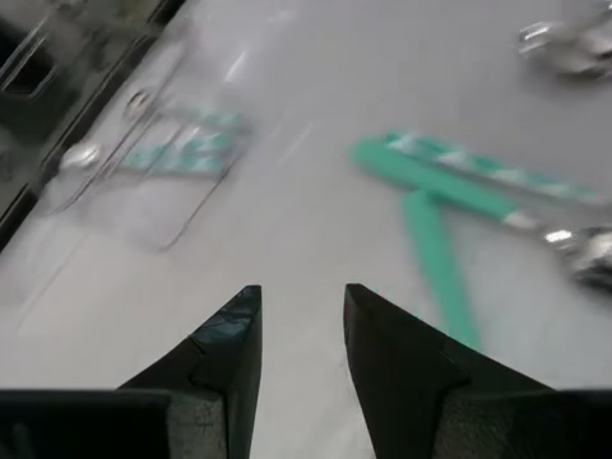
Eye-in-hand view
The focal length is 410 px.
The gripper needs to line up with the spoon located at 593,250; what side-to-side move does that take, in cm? 15.1 cm to the right.
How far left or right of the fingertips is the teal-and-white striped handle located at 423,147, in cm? 9.7 cm to the right.
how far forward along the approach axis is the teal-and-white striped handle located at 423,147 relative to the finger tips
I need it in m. 0.175 m.
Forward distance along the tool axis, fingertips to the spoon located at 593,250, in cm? 8.6 cm.
